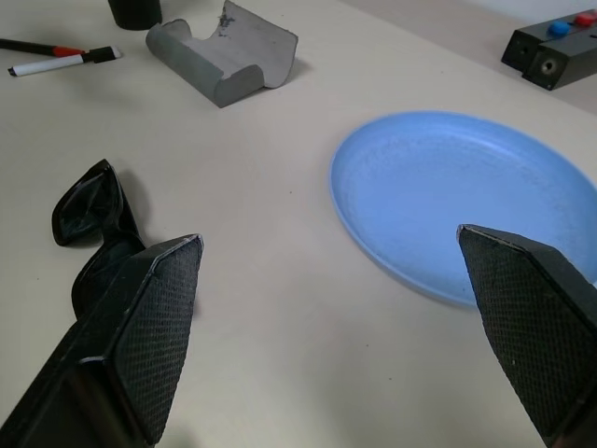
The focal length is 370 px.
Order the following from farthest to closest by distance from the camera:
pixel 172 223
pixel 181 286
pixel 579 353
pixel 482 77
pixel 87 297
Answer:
1. pixel 482 77
2. pixel 172 223
3. pixel 87 297
4. pixel 181 286
5. pixel 579 353

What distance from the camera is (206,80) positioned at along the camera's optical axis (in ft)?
1.119

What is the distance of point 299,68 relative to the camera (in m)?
0.407

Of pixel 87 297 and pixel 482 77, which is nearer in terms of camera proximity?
pixel 87 297

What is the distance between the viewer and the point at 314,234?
0.810 ft

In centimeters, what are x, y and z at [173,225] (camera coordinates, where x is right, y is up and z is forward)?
(-8.4, -0.3, 24.8)

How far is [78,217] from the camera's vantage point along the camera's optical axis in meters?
0.227

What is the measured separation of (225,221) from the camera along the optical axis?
9.90 inches

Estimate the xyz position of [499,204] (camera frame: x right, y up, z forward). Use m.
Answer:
(0.149, 0.012, 0.270)

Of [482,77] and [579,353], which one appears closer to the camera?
[579,353]

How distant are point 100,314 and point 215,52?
0.423 m

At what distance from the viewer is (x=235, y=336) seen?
0.653 feet

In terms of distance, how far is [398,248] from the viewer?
0.235 metres

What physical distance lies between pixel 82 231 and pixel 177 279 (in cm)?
17.2

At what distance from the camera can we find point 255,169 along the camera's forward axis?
0.289 metres

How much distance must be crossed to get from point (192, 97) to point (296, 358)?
274 mm

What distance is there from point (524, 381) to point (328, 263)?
0.161 m
